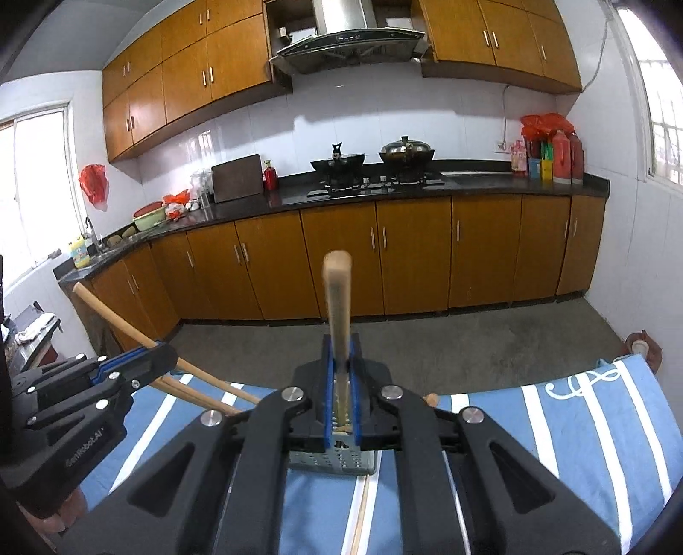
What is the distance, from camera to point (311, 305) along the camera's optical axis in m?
1.54

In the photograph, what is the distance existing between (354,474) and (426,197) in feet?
3.83

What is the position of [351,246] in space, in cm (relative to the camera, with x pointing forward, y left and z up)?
(133.1, -5.6, 16.3)

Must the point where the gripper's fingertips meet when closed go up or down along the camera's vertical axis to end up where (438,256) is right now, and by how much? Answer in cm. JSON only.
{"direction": "up", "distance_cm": 15.1}

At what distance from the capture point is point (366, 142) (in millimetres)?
1568

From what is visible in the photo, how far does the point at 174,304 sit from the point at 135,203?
3.642 feet

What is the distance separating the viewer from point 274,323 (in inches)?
65.97

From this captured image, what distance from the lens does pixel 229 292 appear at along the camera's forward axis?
1563mm

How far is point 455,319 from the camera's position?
1.44 metres

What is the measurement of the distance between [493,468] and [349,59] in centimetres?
179.5

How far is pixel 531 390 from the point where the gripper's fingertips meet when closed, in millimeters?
406

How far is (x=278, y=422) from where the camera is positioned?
0.06m

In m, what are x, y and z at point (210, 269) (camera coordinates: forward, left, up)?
(1.491, 0.809, 0.059)

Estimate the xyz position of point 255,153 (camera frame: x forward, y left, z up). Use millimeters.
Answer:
(1670, 612, 905)

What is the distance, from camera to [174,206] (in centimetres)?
174.8

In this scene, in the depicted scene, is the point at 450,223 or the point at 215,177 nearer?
the point at 450,223

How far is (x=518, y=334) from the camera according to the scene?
1210mm

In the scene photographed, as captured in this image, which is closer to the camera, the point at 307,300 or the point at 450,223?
the point at 450,223

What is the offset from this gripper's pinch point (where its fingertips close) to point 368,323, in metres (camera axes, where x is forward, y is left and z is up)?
(1.418, -0.164, -0.230)

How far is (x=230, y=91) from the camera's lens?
115.0 cm

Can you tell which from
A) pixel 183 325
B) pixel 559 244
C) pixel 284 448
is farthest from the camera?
pixel 183 325

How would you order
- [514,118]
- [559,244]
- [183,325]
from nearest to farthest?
[559,244]
[514,118]
[183,325]

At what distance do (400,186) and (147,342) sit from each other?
1.29 metres

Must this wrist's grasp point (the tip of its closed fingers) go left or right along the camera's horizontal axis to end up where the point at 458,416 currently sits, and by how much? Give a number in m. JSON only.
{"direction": "right", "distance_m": 0.033}

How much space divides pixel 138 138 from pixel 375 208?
1.81 m

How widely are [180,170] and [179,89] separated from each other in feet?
2.57

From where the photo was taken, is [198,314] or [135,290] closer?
[135,290]
